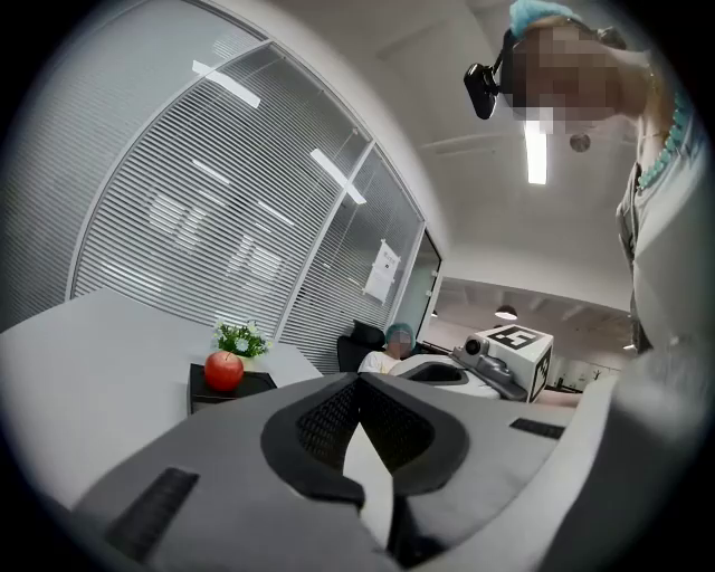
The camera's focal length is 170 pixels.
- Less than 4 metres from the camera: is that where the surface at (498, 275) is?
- Yes.
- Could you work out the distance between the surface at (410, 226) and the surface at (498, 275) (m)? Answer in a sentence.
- In the real scene, the surface at (410, 226) and the surface at (498, 275) are separated by 1.63 metres, point to point.
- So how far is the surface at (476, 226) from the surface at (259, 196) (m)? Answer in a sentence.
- The distance separating the surface at (476, 226) and the surface at (259, 196) is roughly 3.28 metres.
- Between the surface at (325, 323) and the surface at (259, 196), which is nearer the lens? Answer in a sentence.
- Between the surface at (259, 196) and the surface at (325, 323), the one that comes first in depth is the surface at (259, 196).
